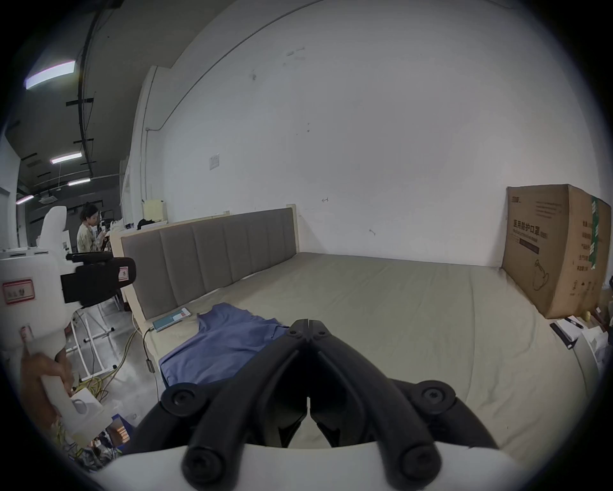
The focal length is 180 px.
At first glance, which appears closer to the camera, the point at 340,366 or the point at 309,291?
the point at 340,366

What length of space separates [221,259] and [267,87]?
160.4 centimetres

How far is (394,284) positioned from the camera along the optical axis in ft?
2.445

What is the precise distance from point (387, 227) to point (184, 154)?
300.6 centimetres

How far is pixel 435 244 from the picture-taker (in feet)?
3.051

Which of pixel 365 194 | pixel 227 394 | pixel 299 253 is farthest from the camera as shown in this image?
pixel 299 253

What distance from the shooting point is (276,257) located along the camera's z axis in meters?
1.199

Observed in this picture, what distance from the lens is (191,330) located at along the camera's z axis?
493 mm

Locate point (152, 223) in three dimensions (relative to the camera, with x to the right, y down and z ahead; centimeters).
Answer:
(-296.8, -42.4, 266.5)

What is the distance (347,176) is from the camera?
113.3cm

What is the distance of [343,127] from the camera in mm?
1048

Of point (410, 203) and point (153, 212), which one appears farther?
point (153, 212)

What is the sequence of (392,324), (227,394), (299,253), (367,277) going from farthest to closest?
1. (299,253)
2. (367,277)
3. (392,324)
4. (227,394)

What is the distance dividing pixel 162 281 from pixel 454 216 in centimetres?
152.0

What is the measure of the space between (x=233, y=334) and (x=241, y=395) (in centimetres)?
50.0

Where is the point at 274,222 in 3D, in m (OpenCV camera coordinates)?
(-0.210, -0.156, 1.180)

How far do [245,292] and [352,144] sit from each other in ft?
3.570

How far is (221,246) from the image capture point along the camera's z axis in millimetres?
841

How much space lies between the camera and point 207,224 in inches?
30.41

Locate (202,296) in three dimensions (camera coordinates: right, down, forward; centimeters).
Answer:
(-48.8, 23.8, 75.0)

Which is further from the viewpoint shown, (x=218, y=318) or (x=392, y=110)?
(x=392, y=110)

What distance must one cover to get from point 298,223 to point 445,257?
107.4 centimetres

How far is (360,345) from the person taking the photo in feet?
1.395
